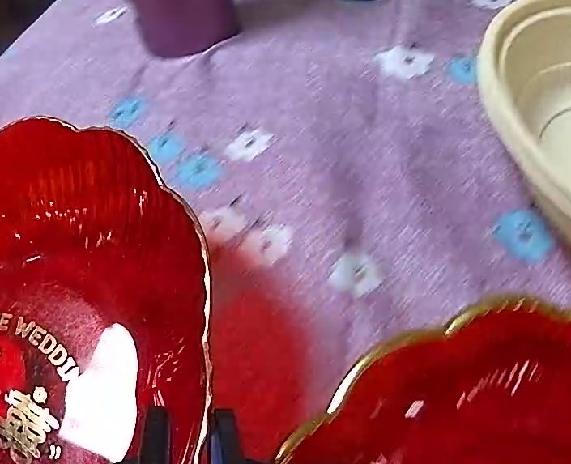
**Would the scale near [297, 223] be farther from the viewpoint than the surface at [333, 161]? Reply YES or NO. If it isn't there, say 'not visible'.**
not visible

